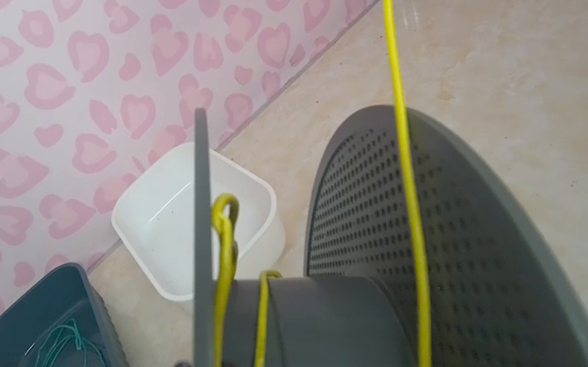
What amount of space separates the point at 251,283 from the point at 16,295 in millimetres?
588

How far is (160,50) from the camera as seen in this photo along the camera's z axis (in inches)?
22.58

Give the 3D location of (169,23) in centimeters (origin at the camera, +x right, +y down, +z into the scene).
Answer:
(-18.7, -22.4, 56.9)

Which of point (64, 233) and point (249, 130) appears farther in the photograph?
point (249, 130)

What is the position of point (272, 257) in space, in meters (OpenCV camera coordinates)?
(-0.029, 0.076, 0.463)

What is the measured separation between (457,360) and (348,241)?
0.069 m

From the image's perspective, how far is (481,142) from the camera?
497 mm

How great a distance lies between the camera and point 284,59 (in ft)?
2.397

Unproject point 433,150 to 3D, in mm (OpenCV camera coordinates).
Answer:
(36, -9, 122)

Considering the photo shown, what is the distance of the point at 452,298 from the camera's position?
11.3 centimetres

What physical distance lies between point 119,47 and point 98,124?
0.109m

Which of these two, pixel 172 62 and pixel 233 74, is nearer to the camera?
pixel 172 62

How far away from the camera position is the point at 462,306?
10.9 cm

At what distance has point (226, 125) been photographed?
2.271ft

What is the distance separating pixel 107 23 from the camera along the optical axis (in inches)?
20.14

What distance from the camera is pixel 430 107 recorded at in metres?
0.559

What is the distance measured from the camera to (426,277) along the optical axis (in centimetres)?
12.2

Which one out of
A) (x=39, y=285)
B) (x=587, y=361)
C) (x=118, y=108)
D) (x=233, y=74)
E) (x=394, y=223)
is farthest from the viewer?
(x=233, y=74)

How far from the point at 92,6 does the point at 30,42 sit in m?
0.093

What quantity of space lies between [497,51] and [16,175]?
0.653 meters

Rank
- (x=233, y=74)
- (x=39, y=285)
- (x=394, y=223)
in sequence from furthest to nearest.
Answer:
(x=233, y=74) → (x=39, y=285) → (x=394, y=223)

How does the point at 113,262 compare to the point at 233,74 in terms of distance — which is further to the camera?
the point at 233,74

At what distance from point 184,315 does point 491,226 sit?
0.429 m
